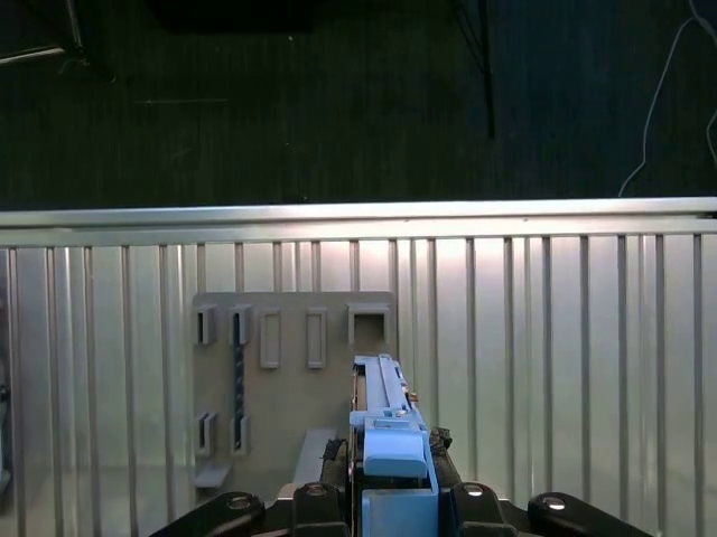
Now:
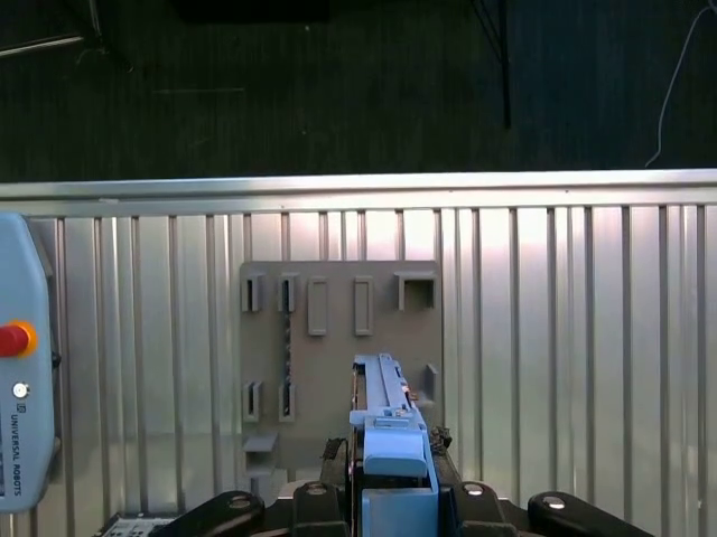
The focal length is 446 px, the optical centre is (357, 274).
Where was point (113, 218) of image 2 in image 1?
[66, 248]
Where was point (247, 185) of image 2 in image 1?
[201, 215]
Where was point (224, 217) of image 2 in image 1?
[178, 247]
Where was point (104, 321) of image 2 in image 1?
[57, 352]
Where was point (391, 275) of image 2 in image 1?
[345, 307]
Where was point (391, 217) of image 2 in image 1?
[346, 247]
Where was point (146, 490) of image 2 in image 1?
[99, 521]
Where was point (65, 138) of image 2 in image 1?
[48, 149]
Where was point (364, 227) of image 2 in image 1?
[318, 258]
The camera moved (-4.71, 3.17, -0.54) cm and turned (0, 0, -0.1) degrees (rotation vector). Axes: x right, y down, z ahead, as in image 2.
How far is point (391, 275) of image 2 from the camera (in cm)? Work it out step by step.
Match in image 1: (345, 307)
Lens distortion: small
Corrected for the turn = (345, 307) rotated by (0, 0, 0.1) degrees = (345, 307)
Shift in x = 345 - 391 = -46 px
Pixels from centre = 345 - 357 = -12 px
Depth = (focal length × move right - pixels from centre × move ahead) / shift = (446 × (-4.71) - (-12) × (-0.54)) / (-46) = (-2100.66 - 6.48) / (-46) = -2107.14 / (-46) = 45.8 cm
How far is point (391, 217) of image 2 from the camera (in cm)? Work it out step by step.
Match in image 1: (346, 247)
Lens distortion: small
Corrected for the turn = (346, 247) rotated by (0, 0, 0.1) degrees = (346, 247)
Shift in x = 346 - 391 = -45 px
Pixels from centre = 346 - 357 = -11 px
Depth = (focal length × move right - pixels from centre × move ahead) / shift = (446 × (-4.71) - (-11) × (-0.54)) / (-45) = (-2100.66 - 5.94) / (-45) = -2106.6 / (-45) = 46.8 cm
